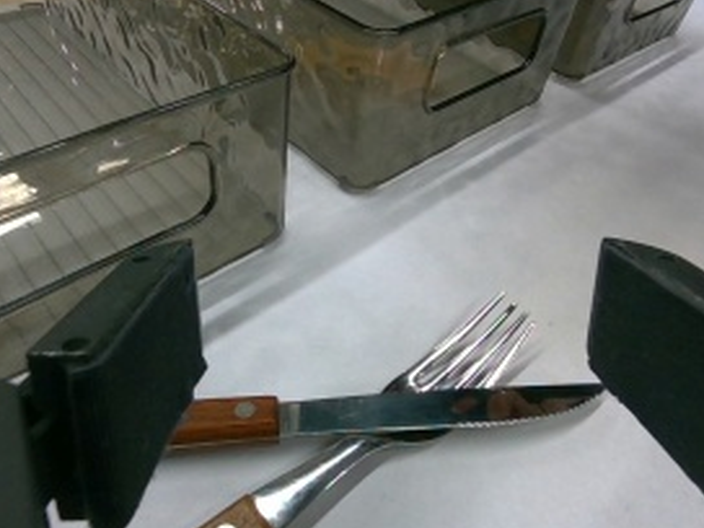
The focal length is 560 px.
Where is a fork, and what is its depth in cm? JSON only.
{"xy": [467, 361], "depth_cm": 19.5}
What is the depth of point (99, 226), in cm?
16.6
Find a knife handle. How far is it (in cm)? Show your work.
Pixel: (239, 420)
Opposite edges: (222, 401), (225, 444)
Size in pixels = sqrt((225 - 222)**2 + (444 - 401)**2) = 43 px
Actual size ~ 1.2 cm
Depth = focal length * actual size / size in pixels = 560 * 1.2 / 43 = 15.6 cm
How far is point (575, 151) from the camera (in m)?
0.293
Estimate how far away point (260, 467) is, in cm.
16.2
